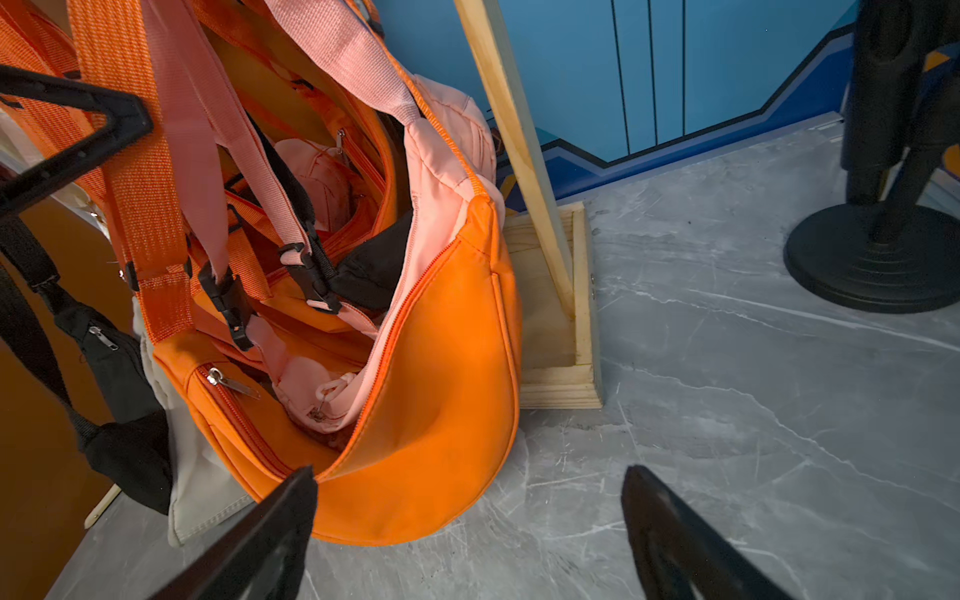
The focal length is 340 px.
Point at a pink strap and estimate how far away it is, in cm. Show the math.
Position in the image: (325, 28)
Edge pixels: (327, 72), (370, 31)
Size in pixels = sqrt((370 - 327)^2 + (72 - 31)^2) = 59 px
True size: about 3.7 cm
Distance = focal length * true size / size in pixels = 340 * 3.7 / 59 = 21.3 cm
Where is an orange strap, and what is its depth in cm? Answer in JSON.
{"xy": [108, 21], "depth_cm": 15.0}
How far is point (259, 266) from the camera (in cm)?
30.7
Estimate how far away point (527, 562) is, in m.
0.275
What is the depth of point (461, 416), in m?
0.255
